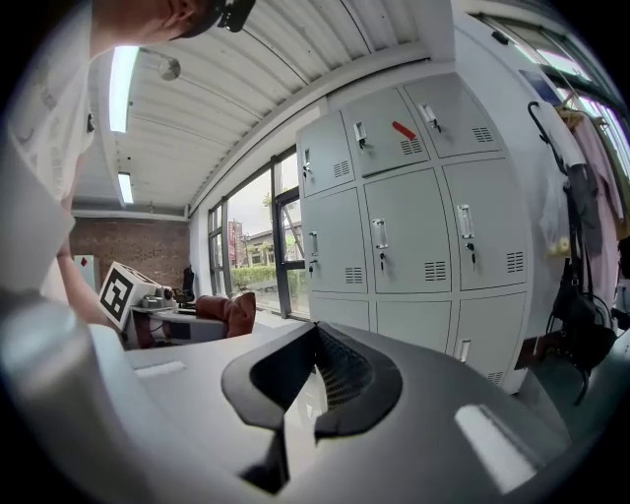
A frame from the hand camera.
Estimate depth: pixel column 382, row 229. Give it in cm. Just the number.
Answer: 49.2
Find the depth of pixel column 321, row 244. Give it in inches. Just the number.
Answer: 24.8
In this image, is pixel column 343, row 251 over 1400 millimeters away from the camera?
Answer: no
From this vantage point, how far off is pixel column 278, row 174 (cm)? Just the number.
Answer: 177.2
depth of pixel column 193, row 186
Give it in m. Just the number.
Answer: 2.336
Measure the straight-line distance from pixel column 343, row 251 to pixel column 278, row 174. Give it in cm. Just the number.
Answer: 165.8
